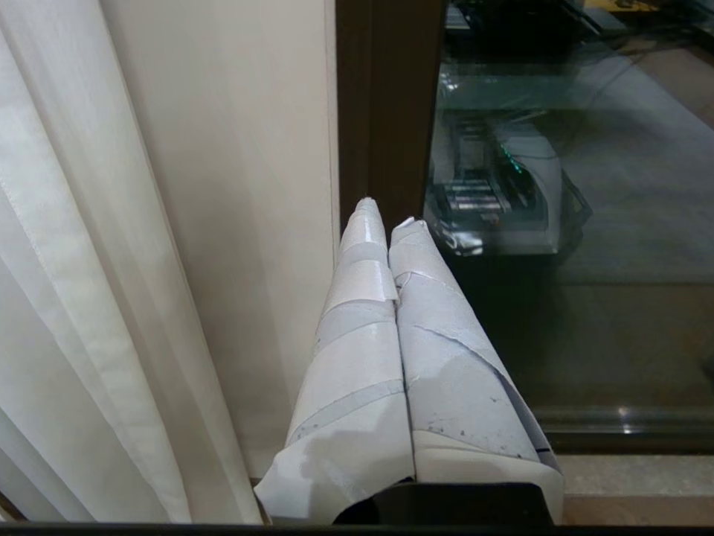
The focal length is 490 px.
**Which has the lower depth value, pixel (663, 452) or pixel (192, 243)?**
pixel (192, 243)

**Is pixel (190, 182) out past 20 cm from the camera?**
yep

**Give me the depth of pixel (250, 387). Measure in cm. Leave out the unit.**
70.9

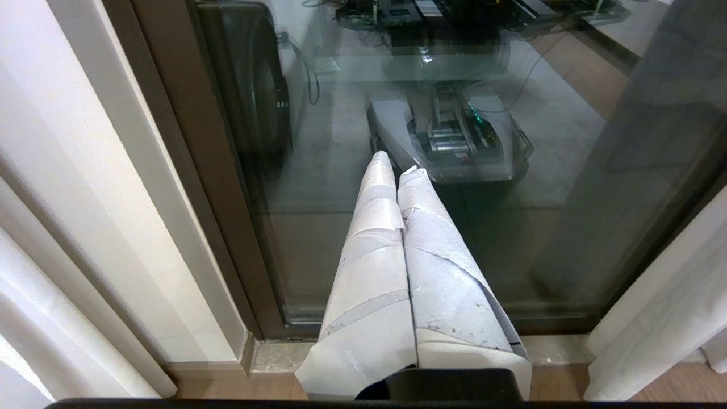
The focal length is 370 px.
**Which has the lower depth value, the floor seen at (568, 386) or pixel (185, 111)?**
pixel (185, 111)

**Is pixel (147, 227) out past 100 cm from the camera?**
nope

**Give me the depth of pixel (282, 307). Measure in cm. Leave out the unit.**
95.9

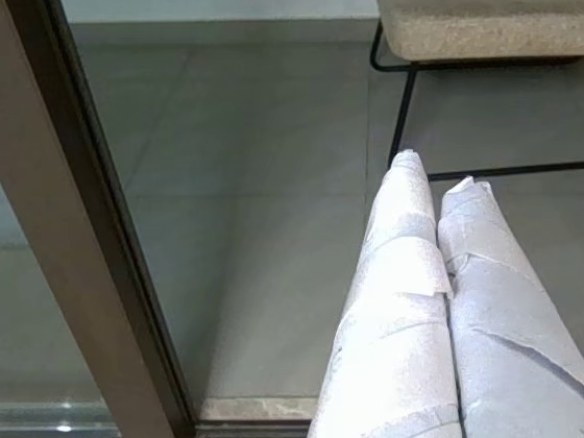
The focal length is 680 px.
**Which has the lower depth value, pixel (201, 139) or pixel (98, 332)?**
pixel (98, 332)

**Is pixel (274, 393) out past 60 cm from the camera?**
yep

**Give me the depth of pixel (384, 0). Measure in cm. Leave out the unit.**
156.6

